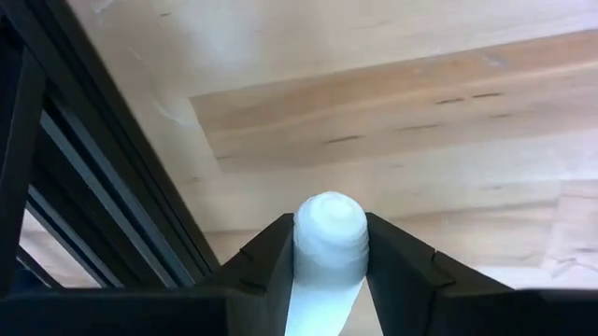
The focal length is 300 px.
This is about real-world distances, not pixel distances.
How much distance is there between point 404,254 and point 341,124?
1.90 inches

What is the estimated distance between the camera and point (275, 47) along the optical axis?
9.3 centimetres

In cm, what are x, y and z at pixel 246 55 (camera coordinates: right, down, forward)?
(-1.8, -3.7, 9.7)

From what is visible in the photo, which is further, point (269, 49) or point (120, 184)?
point (120, 184)

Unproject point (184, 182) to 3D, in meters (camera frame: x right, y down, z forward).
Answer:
(-0.054, 0.005, 0.140)

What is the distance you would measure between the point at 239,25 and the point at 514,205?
109mm

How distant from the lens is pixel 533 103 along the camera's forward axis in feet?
0.27

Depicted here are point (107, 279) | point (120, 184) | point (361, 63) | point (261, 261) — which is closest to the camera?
point (261, 261)

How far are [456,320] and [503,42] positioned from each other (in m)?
0.07

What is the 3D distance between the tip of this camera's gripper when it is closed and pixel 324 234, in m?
0.02

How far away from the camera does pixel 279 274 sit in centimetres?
7.2

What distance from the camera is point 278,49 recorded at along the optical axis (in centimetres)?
9.3

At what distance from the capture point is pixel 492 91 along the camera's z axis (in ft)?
0.28

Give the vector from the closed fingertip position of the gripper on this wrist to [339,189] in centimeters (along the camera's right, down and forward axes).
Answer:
(0.5, -1.2, 1.0)

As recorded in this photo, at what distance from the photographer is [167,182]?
138mm

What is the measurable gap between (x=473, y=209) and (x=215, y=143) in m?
0.10

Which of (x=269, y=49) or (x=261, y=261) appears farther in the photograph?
(x=269, y=49)

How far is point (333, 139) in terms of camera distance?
0.11 m

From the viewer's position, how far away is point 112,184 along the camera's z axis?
12.3 centimetres

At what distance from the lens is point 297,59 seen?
0.306 ft

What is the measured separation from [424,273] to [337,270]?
1.27 inches

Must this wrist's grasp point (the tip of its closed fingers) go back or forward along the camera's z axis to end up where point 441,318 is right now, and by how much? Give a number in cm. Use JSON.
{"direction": "back", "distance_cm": 5.4}

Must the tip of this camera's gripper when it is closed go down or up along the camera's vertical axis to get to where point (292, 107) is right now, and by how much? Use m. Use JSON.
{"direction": "up", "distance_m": 0.041}

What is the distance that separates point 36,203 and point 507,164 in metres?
0.19

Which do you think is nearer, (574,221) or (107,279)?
(574,221)

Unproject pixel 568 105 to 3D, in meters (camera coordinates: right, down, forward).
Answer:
(0.072, -0.018, 0.081)

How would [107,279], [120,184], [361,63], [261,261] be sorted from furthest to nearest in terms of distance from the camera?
[107,279]
[120,184]
[361,63]
[261,261]
